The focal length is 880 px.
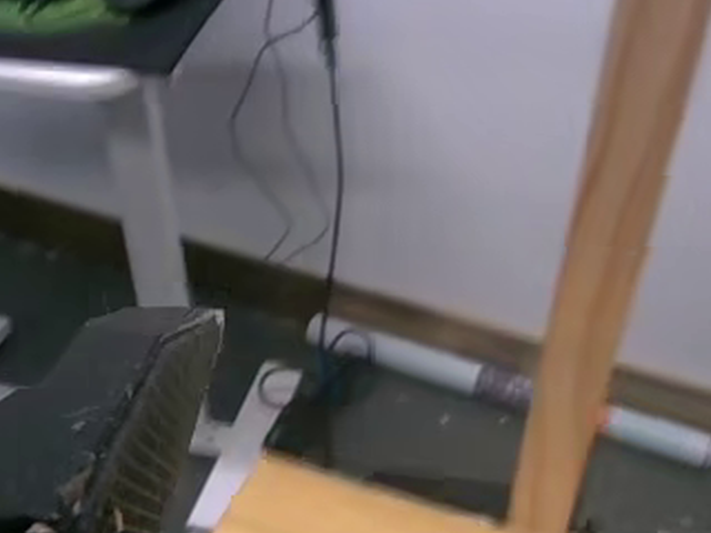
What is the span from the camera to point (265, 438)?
4.141 feet

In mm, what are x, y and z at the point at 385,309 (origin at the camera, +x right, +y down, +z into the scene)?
(46, 66, 1302)

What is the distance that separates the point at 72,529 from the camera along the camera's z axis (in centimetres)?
6.6

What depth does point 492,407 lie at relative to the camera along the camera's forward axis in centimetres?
120.6

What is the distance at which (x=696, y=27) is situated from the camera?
216 millimetres

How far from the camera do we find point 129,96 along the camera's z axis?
81.1 cm

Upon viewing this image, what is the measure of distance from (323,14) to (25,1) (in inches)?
12.45

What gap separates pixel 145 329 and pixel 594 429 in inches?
9.23

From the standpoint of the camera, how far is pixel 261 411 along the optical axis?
1.303m

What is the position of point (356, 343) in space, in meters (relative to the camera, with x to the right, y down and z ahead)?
(0.003, 0.120, 1.366)

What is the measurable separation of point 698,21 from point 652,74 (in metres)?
0.019

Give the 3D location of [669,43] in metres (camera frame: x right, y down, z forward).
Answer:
(0.077, -0.055, 0.213)

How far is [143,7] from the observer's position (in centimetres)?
85.5

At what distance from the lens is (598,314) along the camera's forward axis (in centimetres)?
25.5

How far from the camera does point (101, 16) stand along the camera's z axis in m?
0.857

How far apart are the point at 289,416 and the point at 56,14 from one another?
25.65 inches
